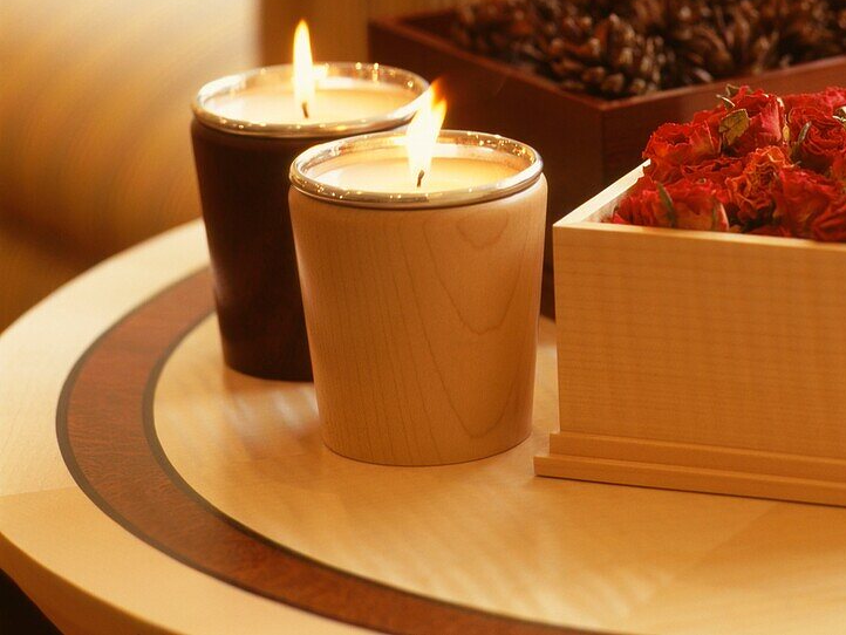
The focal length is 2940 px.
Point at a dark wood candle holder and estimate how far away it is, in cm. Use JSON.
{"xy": [252, 250], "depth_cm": 107.4}
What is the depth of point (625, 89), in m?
1.118
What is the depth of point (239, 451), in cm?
102.3
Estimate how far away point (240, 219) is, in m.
1.071
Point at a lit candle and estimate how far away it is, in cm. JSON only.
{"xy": [422, 288], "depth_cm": 96.5}
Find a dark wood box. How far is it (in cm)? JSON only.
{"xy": [627, 124], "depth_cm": 109.9}
